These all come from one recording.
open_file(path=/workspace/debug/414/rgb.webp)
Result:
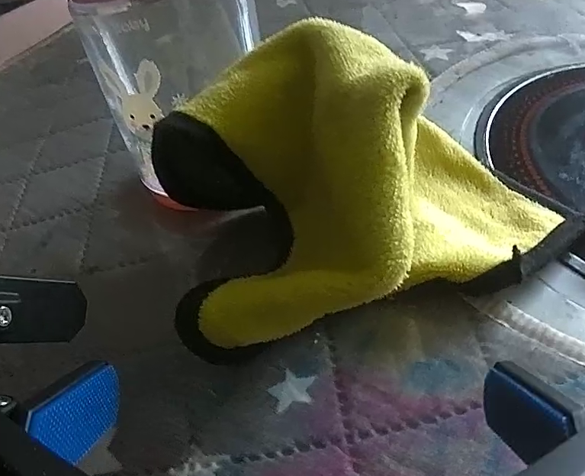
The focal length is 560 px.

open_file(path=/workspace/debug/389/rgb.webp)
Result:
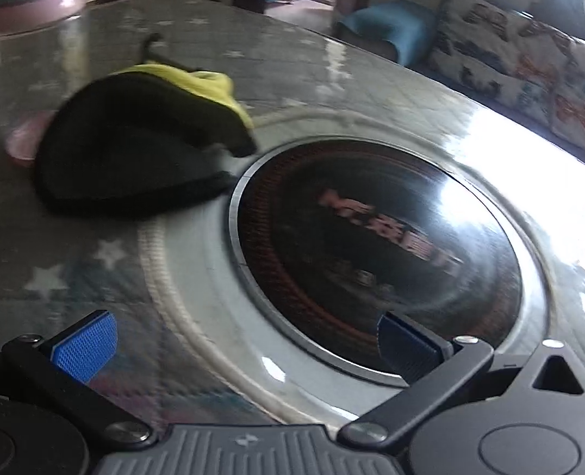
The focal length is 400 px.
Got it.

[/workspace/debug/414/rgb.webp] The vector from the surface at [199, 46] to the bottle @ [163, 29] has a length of 0.8 in.
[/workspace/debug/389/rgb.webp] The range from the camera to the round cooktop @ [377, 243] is 12.1 in.
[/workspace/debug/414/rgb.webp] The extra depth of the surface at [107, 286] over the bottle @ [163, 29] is 1.5 in.
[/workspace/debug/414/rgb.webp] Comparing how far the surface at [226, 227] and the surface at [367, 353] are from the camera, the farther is the surface at [226, 227].
